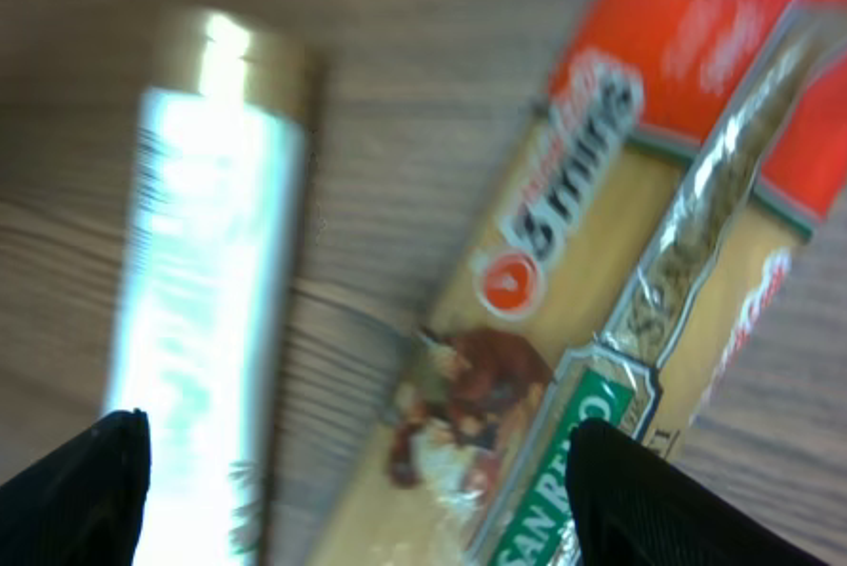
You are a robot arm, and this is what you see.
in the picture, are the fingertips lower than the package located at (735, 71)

Yes.

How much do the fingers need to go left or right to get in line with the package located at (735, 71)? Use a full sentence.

Seen from the wrist camera, the package located at (735, 71) is offset from the fingertips by 9.0 centimetres right.

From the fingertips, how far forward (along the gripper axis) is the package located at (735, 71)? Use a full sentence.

Along the tool axis, the package located at (735, 71) sits beyond the tool tip by 7.8 centimetres.

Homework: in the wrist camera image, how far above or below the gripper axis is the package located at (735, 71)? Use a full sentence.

To line the gripper up with the package located at (735, 71) in its own frame, it must move 4.2 centimetres up.

